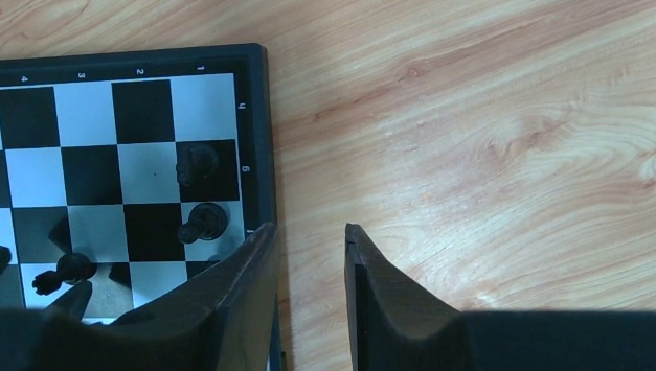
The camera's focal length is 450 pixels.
Query: Camera-to-point [267, 148] range in m?
Result: 0.228 m
Query: need distance point [339, 23] to point [481, 87]
I need it in m.
Result: 0.080 m
Query: Now find how far point [267, 148] is from point [595, 282]. I need it in m.
Result: 0.188 m
Query: For this image, determine the depth of point [481, 87]. I need it in m.
Result: 0.229 m
